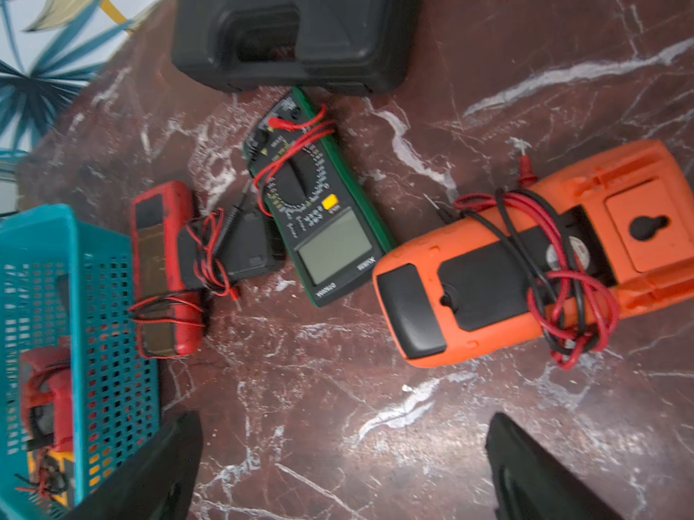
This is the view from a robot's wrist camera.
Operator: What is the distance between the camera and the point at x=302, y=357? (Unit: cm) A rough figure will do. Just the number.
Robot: 31
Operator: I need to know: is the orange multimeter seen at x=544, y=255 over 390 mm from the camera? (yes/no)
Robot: No.
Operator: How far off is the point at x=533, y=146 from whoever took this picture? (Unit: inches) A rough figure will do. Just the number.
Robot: 9
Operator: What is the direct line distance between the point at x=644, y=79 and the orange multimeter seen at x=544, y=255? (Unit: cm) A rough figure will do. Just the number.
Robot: 12
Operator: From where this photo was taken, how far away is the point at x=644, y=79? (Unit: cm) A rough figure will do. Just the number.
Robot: 19
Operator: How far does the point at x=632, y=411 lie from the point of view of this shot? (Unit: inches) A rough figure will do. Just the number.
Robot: 8
